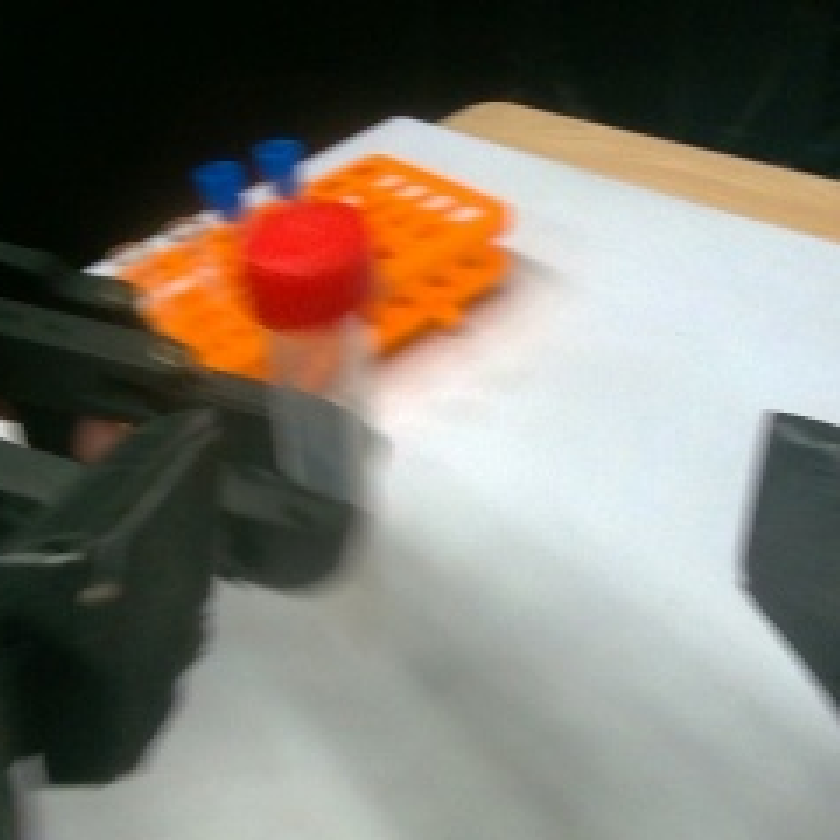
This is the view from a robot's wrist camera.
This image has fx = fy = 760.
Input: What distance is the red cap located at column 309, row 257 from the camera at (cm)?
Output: Close to 10.2 cm.
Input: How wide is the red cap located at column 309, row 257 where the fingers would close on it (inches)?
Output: Around 0.7 in across.
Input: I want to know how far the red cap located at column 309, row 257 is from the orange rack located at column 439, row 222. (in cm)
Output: Somewhere around 29.1 cm.
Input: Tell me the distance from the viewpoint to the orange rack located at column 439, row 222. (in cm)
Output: Depth: 38.2 cm.
